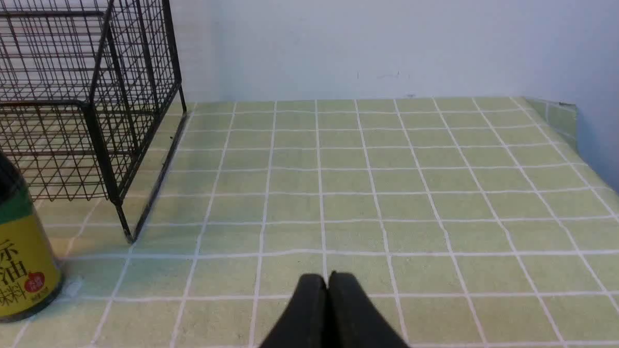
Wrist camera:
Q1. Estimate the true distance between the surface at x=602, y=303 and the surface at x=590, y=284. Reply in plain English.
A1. From the surface at x=602, y=303 to the surface at x=590, y=284 it is 1.7 cm.

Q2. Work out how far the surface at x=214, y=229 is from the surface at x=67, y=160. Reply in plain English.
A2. Between the surface at x=214, y=229 and the surface at x=67, y=160, the distance is 19.4 cm.

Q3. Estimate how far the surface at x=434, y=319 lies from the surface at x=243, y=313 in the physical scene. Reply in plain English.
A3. The real-world distance between the surface at x=243, y=313 and the surface at x=434, y=319 is approximately 12.8 cm.

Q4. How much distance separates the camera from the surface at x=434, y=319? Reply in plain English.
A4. The estimated depth of the surface at x=434, y=319 from the camera is 30.9 cm.

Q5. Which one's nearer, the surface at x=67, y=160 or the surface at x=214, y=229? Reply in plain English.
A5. From the camera's viewpoint, the closer of the surface at x=67, y=160 and the surface at x=214, y=229 is the surface at x=214, y=229.

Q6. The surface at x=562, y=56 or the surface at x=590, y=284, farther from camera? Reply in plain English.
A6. Comparing the surface at x=562, y=56 with the surface at x=590, y=284, the object at greater depth is the surface at x=562, y=56.

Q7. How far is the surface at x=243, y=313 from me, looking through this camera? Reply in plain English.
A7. Seen from the camera, the surface at x=243, y=313 lies at a depth of 31.6 cm.

